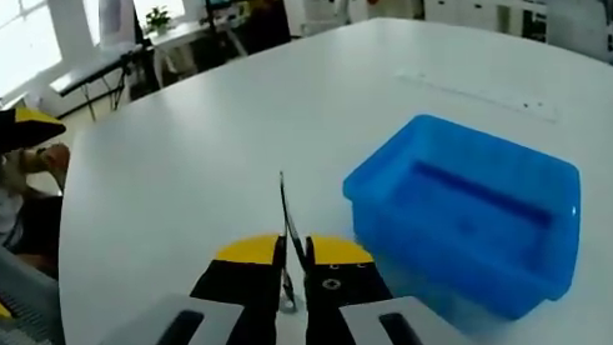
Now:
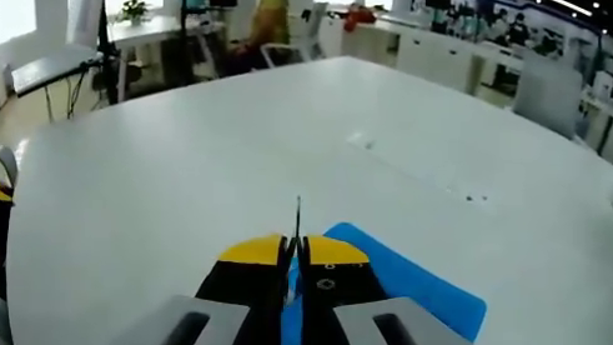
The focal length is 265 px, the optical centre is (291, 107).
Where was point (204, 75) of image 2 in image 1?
hidden
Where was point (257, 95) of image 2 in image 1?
[300, 57]
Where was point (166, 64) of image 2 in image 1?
[200, 65]
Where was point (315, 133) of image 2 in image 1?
[364, 74]
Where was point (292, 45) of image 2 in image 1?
[321, 23]
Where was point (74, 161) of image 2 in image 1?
[126, 139]
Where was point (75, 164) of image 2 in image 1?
[128, 141]
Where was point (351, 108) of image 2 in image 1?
[392, 53]
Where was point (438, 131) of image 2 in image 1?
[479, 61]
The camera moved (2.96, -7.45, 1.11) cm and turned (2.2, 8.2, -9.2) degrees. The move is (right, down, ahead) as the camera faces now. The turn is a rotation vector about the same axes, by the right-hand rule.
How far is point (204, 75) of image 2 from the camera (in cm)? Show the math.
Same point in image 1: hidden, so can't triangulate
Depth ≈ 227.1 cm
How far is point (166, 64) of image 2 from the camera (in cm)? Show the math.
Same point in image 1: (200, 65)
Lens distortion: too large to triangulate
Depth ≈ 246.5 cm
